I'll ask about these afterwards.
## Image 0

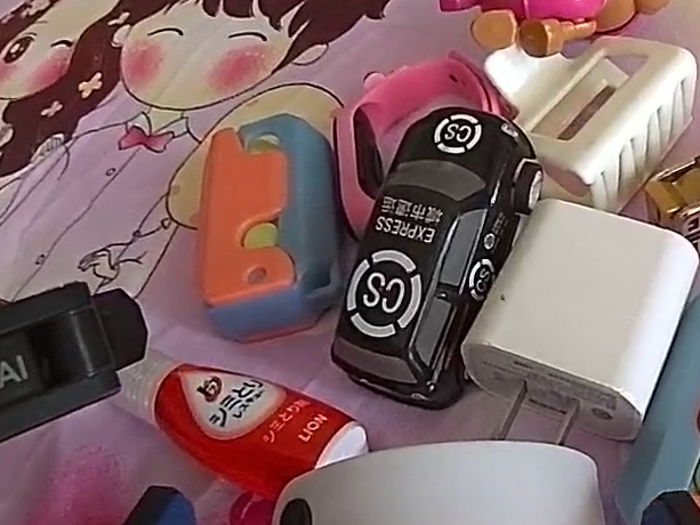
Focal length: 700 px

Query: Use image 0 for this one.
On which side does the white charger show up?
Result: right
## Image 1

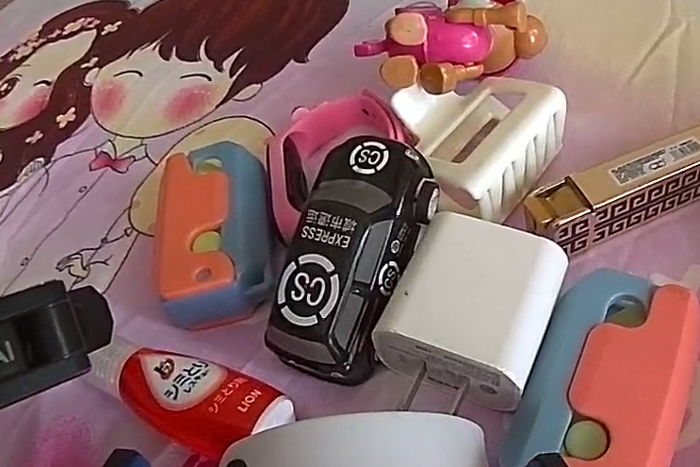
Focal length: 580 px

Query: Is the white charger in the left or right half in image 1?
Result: right
